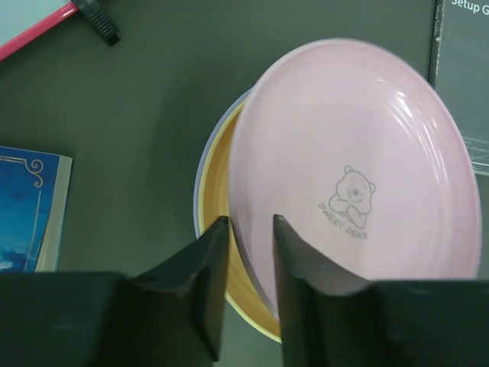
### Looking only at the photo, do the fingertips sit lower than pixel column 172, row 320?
no

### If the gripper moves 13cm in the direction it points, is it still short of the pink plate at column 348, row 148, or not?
no

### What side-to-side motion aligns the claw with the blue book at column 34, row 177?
13.6cm to the left

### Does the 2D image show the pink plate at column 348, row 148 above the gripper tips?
yes

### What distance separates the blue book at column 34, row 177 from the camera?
~18.6cm

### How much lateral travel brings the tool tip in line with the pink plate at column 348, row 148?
6.4cm to the right

